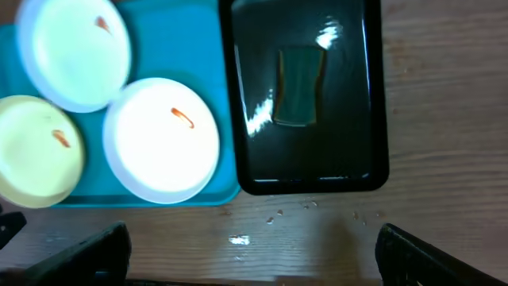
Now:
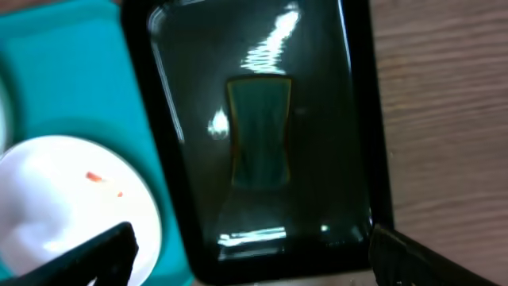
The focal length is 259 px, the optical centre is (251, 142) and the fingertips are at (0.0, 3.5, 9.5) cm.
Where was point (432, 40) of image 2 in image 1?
[428, 31]
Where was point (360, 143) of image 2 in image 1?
[369, 101]
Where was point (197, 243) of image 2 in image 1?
[244, 160]
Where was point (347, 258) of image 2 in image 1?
[348, 186]
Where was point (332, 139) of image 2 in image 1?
[349, 96]
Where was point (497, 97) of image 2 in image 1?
[479, 76]
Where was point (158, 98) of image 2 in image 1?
[232, 56]
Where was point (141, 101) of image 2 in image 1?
[223, 55]
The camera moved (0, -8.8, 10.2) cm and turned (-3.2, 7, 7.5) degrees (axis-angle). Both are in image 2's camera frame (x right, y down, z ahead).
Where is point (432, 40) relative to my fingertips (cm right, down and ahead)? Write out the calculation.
Same point in image 1: (428, 31)
Lens distortion: small
With the camera's turn undone = (428, 31) rotated by (3.2, -7, -7.5) degrees = (373, 2)
Shift in x = 373 - 432 = -59 px
Pixels from centre = 373 - 251 = 122 px
Depth = (focal length * move right - pixels from centre * move ahead) / shift = (259 * 0 - 122 * 10.2) / (-59) = (0 - 1244.4) / (-59) = -1244.4 / (-59) = 21.1 cm
Right of the camera ~ 15.0 cm
Down from the camera ~ -8.4 cm
Offset = (right, down, depth) - fingertips = (15.0, -8.4, 21.1) - (0.0, 3.5, 9.5) = (15.0, -11.9, 11.6) cm
Between the fingers? no
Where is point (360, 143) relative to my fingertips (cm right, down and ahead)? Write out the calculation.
Same point in image 1: (369, 101)
Lens distortion: small
With the camera's turn undone = (369, 101) rotated by (3.2, -7, -7.5) degrees = (327, 76)
Shift in y = 76 - 143 = -67 px
Pixels from centre = 76 - 142 = -66 px
Depth = (focal length * move down - pixels from centre * move ahead) / shift = (259 * (-8.8) - (-66) * 10.2) / (-67) = (-2279.2 - (-673.2)) / (-67) = -1606 / (-67) = 24.0 cm
Right of the camera = (x - centre x) * depth / focal length = (360 - 251) * 24.0 / 259 = 10.1 cm
Down from the camera = (y - centre y) * depth / focal length = (143 - 142) * 24.0 / 259 = 0.1 cm
Offset = (right, down, depth) - fingertips = (10.1, 0.1, 24.0) - (0.0, 3.5, 9.5) = (10.1, -3.4, 14.5) cm
Between the fingers? no
